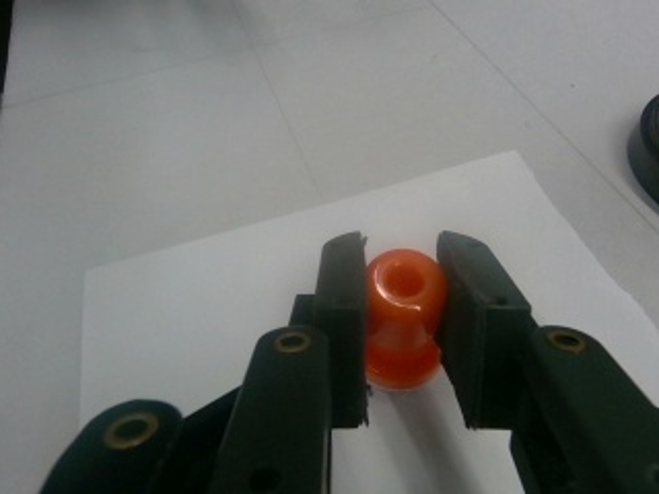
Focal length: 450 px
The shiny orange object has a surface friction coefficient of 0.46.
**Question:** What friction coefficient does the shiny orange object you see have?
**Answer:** 0.46

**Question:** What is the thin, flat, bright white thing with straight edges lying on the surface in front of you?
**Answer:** A sheet of paper

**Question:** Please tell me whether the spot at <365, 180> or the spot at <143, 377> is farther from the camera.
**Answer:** spot at <365, 180>

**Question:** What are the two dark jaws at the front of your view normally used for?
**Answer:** They are used for gripping and holding objects.

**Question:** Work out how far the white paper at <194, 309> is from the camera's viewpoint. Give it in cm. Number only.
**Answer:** 13.1

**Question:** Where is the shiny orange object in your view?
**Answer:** It is in between the two dark gripper fingers.

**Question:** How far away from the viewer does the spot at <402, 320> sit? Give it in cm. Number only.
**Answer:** 8.8

